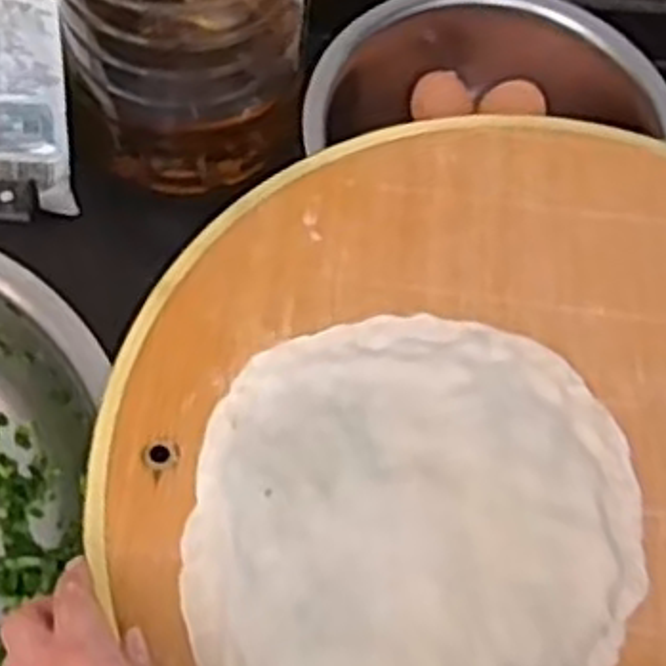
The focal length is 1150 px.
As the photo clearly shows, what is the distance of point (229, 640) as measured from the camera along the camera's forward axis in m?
0.55

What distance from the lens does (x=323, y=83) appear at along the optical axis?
0.73 meters

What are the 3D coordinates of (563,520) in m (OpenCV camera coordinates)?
(0.110, 0.089, 0.583)

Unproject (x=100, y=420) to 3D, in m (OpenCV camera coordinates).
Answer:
(-0.121, 0.045, 0.593)

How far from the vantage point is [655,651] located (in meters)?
0.57

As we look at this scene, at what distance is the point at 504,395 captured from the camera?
0.61 meters

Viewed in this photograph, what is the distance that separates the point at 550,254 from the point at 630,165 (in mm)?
82

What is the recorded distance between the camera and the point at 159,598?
556 millimetres

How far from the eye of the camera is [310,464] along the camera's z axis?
579mm

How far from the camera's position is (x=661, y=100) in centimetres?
74.6

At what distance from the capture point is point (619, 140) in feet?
2.28

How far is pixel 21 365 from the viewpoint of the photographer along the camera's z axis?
672 millimetres

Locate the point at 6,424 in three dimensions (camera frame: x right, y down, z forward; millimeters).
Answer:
(-198, 56, 692)
